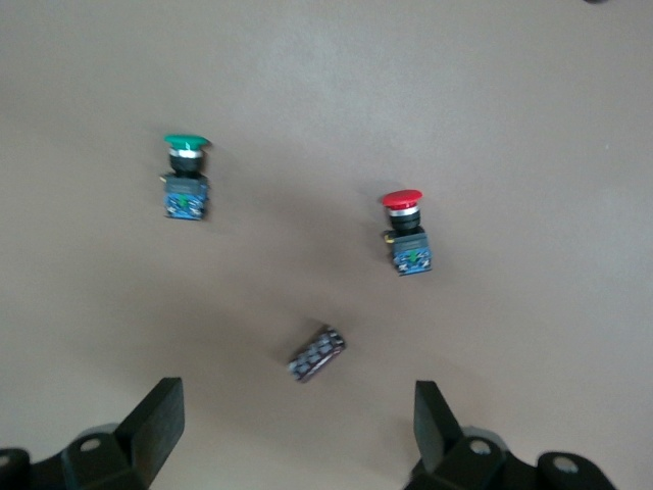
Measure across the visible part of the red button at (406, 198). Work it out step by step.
True size ~ 3.5 cm
Edge pixels: (383, 202), (421, 197)
Size in the image = sqrt((421 - 383)**2 + (202 - 197)**2) = 38 px
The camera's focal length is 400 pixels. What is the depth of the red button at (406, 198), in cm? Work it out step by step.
Distance from the camera = focal length * true size / size in the image = 400 * 3.5 / 38 = 36.8 cm
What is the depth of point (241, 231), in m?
0.409
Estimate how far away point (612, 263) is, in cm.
40.3
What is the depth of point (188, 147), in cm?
36.1
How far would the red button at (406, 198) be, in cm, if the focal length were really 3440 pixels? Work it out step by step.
Distance from the camera = focal length * true size / size in the image = 3440 * 3.5 / 38 = 316.8 cm
